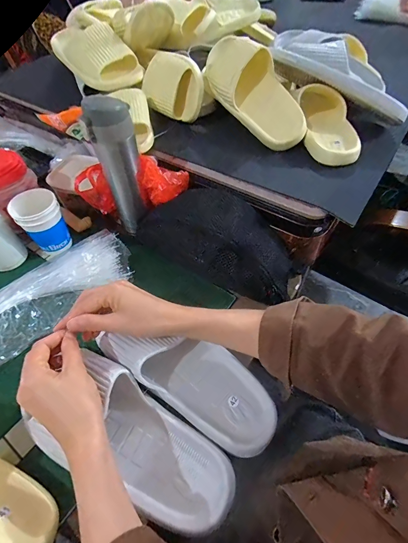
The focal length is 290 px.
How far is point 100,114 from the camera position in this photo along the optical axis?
40.2 centimetres

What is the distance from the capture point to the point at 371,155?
1.673ft

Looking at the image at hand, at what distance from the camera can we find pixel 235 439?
0.328 meters

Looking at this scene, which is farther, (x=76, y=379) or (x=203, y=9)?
(x=203, y=9)

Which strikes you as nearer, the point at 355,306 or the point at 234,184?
the point at 234,184

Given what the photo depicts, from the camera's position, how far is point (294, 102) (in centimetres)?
49.9

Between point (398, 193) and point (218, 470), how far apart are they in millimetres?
1067

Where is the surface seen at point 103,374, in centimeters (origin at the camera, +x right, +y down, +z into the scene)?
(-11.1, 11.4, 32.7)

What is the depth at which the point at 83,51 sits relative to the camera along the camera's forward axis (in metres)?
0.587

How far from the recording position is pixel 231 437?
0.329 meters

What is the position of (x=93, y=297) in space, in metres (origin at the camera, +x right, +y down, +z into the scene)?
(-0.129, 0.031, 0.345)

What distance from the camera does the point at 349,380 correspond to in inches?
11.79

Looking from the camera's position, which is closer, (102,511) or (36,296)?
(102,511)

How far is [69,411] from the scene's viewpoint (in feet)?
0.911

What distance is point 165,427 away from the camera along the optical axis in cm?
33.6

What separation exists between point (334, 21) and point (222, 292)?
125.6 cm

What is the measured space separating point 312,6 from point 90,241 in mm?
1368

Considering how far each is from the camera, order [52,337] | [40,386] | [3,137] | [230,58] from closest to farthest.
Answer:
[40,386], [52,337], [230,58], [3,137]

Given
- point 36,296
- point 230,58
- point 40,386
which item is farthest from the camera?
point 230,58

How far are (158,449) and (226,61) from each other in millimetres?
618

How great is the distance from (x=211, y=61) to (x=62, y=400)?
0.623 meters

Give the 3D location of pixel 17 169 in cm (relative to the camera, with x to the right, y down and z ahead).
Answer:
(-32.6, -17.9, 51.6)

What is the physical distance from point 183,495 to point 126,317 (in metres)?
0.192
